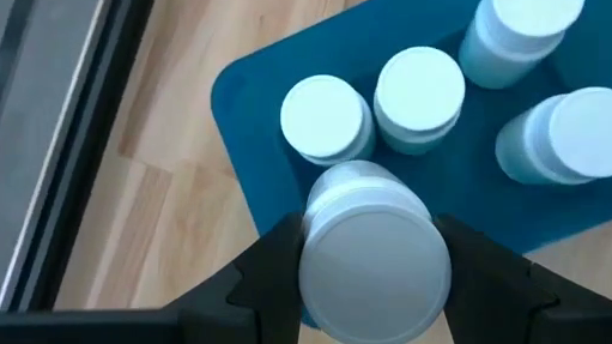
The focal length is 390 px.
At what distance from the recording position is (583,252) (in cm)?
20.2

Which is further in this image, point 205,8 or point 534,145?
point 205,8

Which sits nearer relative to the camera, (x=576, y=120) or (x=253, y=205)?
(x=576, y=120)

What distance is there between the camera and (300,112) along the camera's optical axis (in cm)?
16.7

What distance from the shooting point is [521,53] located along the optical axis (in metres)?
0.163

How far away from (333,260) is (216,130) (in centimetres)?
18.6

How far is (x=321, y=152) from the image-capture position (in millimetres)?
164

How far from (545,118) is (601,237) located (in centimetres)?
10.1

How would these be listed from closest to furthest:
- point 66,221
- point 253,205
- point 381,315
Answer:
1. point 381,315
2. point 253,205
3. point 66,221

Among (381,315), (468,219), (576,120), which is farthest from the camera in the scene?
(468,219)

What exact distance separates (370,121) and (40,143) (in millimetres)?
265

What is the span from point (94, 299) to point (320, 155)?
7.90 inches

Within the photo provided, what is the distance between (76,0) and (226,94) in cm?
21.2

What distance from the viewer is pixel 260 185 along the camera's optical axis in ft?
0.593

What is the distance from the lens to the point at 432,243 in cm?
8.4

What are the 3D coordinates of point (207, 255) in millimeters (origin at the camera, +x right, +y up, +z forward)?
(-61, -53, 251)

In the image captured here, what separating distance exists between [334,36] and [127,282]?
20.4cm

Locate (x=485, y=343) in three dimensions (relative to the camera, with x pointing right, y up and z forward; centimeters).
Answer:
(3.5, -3.3, 7.3)

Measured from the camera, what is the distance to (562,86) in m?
0.209

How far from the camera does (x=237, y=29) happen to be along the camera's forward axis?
0.836 feet

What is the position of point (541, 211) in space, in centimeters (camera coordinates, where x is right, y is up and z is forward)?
(13.2, -2.2, 20.7)

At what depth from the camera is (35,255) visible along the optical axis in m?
0.265

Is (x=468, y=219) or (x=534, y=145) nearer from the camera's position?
(x=534, y=145)
